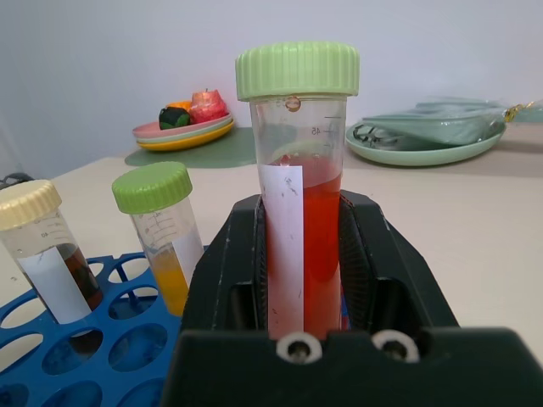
[INFO] pixel 148,186 vs pixel 349,87 farther: Pixel 148,186
[INFO] the red tube at 307,214 z distance from camera: 0.086 m
[INFO] pixel 64,297 distance from lens: 0.168 m
[INFO] camera-to-pixel 316,141 distance: 0.083 m
[INFO] pixel 327,229 camera range: 0.090 m
[INFO] pixel 220,93 depth: 0.681 m
[INFO] pixel 86,321 camera range: 0.172 m
